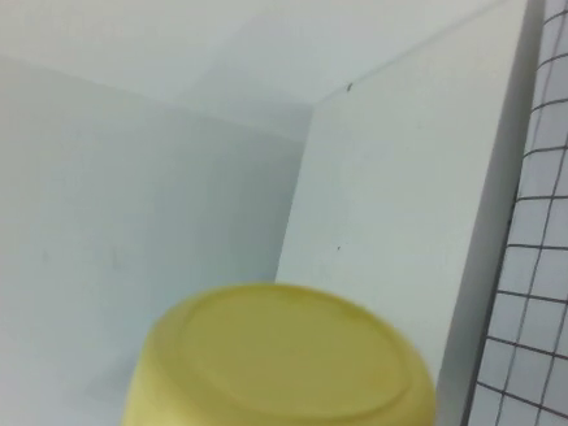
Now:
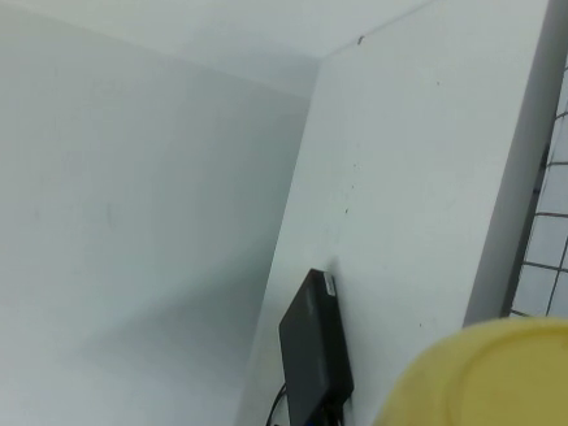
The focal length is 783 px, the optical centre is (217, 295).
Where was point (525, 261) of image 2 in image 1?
[500, 291]
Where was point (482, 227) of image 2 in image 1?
[462, 260]
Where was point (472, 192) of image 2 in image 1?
[452, 228]
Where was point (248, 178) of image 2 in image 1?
[247, 219]
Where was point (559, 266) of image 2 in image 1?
[530, 295]
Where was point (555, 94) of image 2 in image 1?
[525, 134]
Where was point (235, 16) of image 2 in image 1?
[229, 67]
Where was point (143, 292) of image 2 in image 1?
[147, 332]
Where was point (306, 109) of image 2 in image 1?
[301, 153]
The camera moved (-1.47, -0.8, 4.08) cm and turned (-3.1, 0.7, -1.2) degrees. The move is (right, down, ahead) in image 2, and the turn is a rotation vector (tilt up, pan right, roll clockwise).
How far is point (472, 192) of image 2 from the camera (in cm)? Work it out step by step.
In image 1: (452, 228)
Lens distortion: small
Without the rotation = (452, 228) rotated by (3.1, -0.7, 1.2) degrees = (445, 190)
Shift in x = 445 - 472 = -27 px
Pixels from centre = 445 - 217 = 228 px
Depth = (focal length × move right - pixels from centre × move ahead) / shift = (783 × (-1.47) - 228 × 4.08) / (-27) = (-1151.01 - 930.24) / (-27) = -2081.25 / (-27) = 77.1 cm
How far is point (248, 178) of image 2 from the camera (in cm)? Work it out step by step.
In image 1: (247, 219)
Lens distortion: small
Without the rotation = (247, 219) rotated by (3.1, -0.7, 1.2) degrees = (240, 177)
Shift in x = 240 - 248 = -8 px, too small to triangulate
Depth ≈ 142.5 cm
